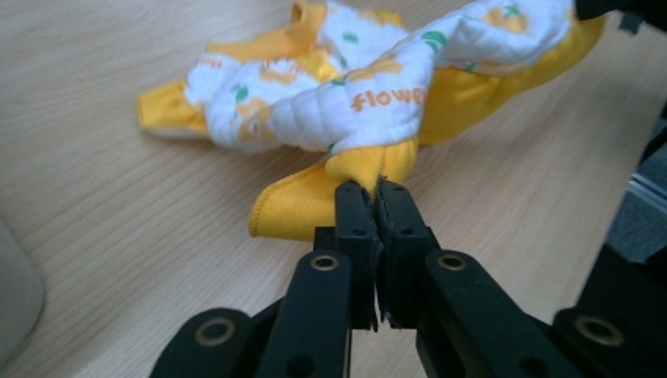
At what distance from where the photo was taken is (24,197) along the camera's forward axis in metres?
0.200

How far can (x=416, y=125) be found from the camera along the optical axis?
0.135m

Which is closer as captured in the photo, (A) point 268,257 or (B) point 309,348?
(B) point 309,348

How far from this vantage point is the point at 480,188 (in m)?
0.241

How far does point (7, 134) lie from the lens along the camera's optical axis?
0.221m

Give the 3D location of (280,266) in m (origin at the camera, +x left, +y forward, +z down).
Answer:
(0.030, 0.196, 0.044)

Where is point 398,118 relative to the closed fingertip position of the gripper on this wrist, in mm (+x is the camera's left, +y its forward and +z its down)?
(-15, 16, -34)

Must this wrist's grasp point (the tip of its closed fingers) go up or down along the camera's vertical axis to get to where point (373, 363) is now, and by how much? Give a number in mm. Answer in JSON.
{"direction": "down", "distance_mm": 82}

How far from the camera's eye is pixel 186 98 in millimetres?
231

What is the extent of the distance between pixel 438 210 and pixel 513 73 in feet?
0.306

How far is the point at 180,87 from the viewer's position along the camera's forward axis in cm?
23.7

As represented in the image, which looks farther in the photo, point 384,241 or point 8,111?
point 8,111

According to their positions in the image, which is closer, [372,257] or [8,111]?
[372,257]

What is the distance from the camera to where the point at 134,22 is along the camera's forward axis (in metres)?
0.292

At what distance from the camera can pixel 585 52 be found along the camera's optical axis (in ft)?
0.636

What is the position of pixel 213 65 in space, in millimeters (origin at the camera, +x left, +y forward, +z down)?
(87, 245, -89)

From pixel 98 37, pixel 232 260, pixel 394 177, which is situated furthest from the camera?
pixel 98 37

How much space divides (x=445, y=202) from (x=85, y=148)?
24.1cm

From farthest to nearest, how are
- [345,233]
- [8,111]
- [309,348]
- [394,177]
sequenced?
[8,111] > [394,177] > [345,233] > [309,348]

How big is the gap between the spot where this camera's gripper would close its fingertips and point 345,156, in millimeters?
22

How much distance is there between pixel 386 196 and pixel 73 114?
24.6cm

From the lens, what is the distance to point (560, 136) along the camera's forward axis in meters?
0.275

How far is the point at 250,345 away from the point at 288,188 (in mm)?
81

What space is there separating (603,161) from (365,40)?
0.209m

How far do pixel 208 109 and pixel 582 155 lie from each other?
282 millimetres

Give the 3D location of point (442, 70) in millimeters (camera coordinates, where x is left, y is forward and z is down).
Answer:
(-55, 172, -60)

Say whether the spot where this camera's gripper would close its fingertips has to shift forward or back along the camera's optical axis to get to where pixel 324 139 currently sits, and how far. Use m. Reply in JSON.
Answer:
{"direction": "forward", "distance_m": 0.025}
